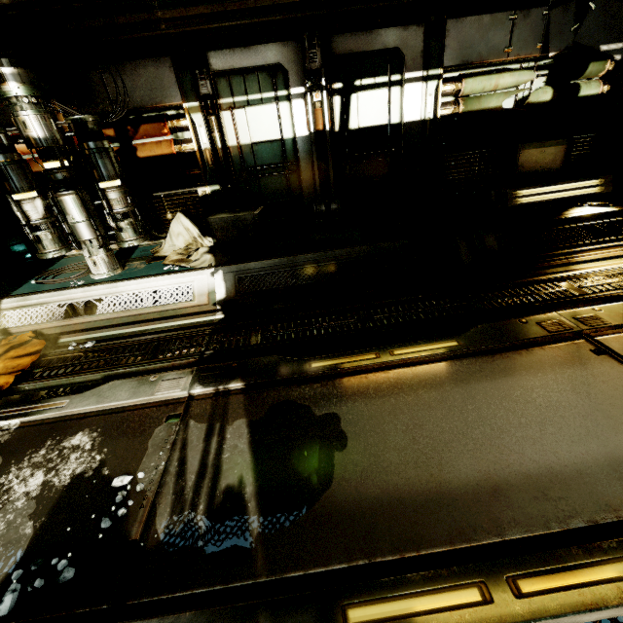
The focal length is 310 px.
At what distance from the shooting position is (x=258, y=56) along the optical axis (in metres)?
4.61

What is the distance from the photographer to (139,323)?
13.3ft

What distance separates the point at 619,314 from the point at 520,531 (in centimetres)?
255

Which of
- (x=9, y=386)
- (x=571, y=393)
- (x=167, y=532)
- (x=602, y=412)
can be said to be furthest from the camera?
(x=9, y=386)

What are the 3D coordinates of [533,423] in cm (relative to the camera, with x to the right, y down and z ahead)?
(151, 76, 211)

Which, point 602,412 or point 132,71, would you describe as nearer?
point 602,412

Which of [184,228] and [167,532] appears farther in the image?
[184,228]

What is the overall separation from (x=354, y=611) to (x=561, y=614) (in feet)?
2.78

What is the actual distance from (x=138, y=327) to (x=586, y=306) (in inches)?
203

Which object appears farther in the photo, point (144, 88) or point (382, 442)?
point (144, 88)

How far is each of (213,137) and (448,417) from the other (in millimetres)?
5271

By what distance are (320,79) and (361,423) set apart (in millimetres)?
4886

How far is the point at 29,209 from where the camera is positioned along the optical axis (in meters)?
3.95

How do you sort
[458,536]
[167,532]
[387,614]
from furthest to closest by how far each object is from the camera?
[167,532] > [458,536] > [387,614]

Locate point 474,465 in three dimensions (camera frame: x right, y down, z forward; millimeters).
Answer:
(1000, 947, 1911)

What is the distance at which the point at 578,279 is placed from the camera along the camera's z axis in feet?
12.1

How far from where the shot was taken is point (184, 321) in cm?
396

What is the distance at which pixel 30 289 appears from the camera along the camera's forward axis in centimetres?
436

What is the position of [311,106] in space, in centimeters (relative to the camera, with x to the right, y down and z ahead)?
(1, -321, 489)

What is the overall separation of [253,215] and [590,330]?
4.16 meters

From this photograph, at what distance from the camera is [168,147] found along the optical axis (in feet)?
16.8

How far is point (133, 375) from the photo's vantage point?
3184 mm

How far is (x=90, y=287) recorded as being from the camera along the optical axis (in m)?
4.20
